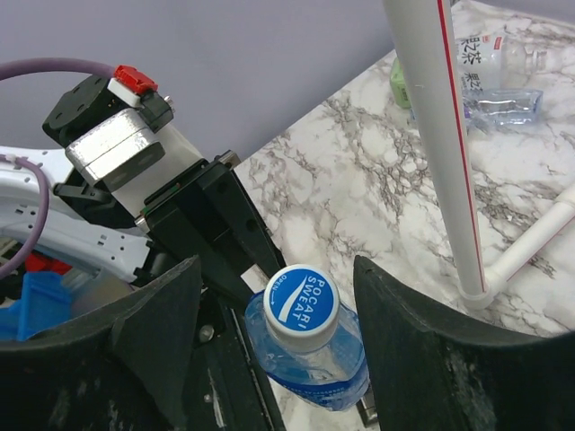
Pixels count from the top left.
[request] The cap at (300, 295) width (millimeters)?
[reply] 28 mm
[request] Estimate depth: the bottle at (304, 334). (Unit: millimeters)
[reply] 128 mm
